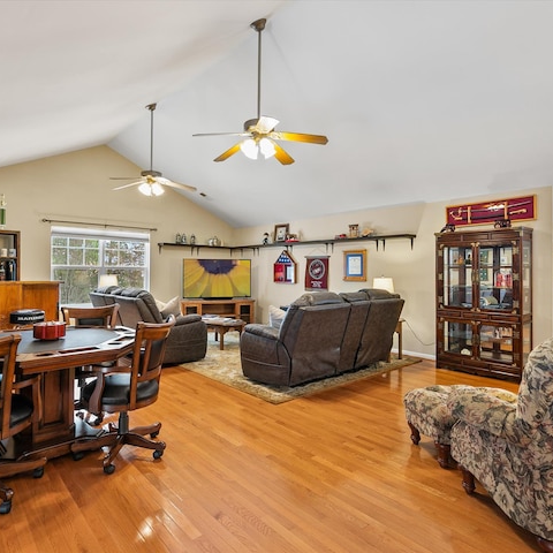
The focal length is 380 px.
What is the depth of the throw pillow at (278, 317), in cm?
437.1
